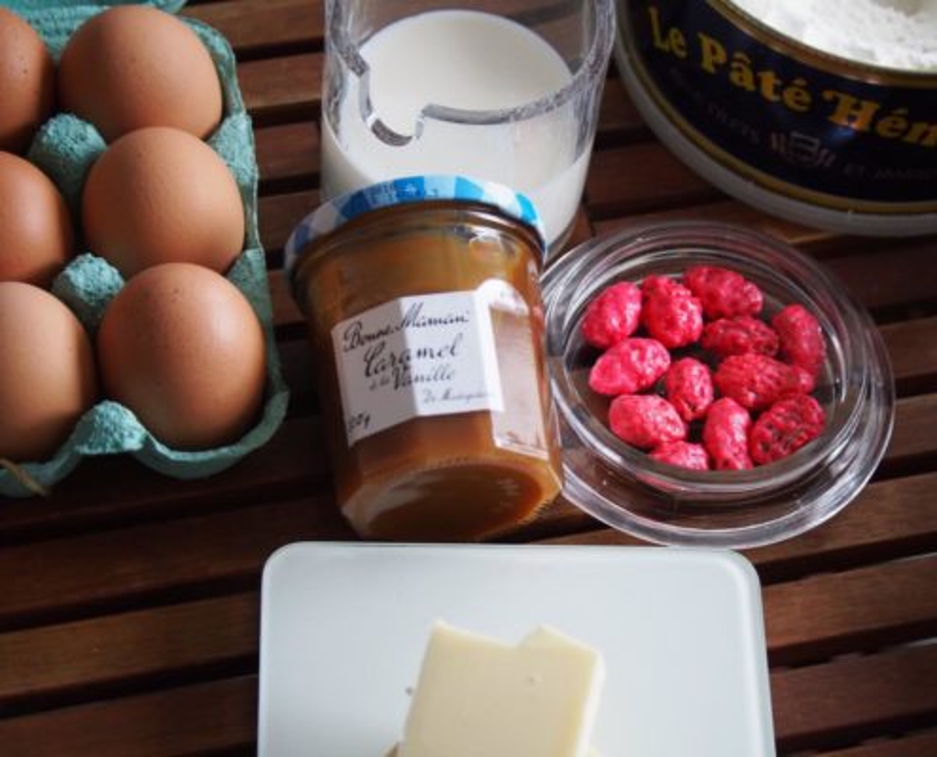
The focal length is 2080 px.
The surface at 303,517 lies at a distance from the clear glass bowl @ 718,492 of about 11.4 cm.
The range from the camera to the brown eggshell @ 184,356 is 52.5 cm.
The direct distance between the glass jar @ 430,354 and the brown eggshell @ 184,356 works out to 6.2 cm.
